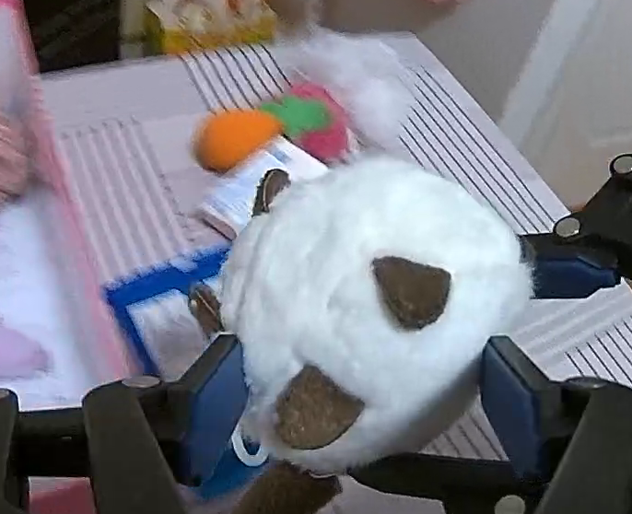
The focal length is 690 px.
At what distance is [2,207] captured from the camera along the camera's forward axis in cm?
38.5

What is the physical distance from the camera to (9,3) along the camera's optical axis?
34.7cm

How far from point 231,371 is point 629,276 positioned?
0.117 meters

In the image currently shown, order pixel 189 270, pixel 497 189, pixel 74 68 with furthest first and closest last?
1. pixel 74 68
2. pixel 497 189
3. pixel 189 270

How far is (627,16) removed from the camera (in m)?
0.987

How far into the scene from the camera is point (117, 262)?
388 millimetres

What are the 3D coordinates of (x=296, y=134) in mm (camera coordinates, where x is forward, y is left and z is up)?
(449, 13, 80)

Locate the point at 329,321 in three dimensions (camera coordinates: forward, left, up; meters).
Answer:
(0.155, -0.003, -0.014)

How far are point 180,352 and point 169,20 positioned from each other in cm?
109.6

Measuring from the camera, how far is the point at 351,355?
0.153 meters

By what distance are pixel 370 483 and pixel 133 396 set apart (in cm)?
9.0

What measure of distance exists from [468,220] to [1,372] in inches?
9.93

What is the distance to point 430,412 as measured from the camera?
0.157m

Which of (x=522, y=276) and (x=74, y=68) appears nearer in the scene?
(x=522, y=276)

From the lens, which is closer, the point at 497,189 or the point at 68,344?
the point at 68,344

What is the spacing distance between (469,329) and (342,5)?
4.142ft

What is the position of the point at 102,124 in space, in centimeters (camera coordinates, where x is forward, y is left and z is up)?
(45.2, 14.8, 8.9)

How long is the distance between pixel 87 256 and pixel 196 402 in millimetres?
151

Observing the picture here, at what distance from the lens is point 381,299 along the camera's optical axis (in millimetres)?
154

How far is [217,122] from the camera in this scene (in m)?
0.429

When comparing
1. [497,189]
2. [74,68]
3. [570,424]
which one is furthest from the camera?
[74,68]

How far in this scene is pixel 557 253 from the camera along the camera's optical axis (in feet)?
0.621
